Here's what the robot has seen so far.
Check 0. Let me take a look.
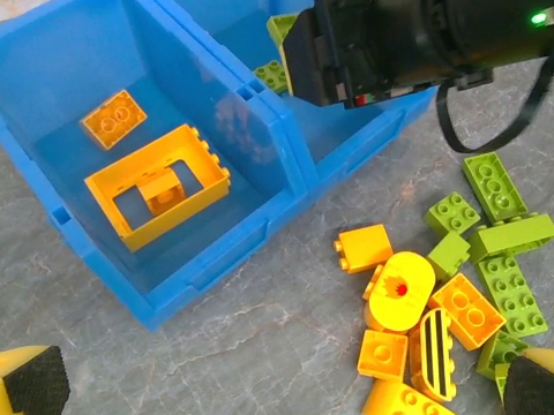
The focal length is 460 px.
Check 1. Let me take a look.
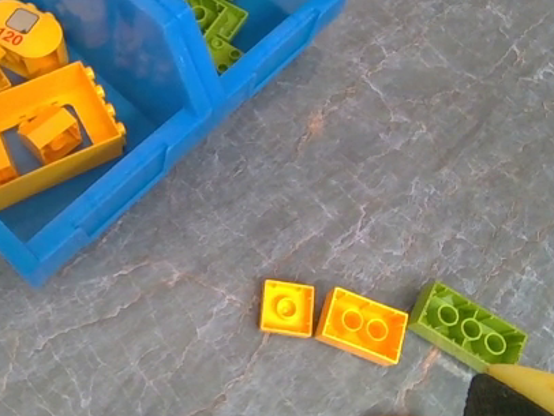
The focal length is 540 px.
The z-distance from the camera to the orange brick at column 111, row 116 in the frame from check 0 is 407 mm.
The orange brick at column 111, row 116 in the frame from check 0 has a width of 49 mm.
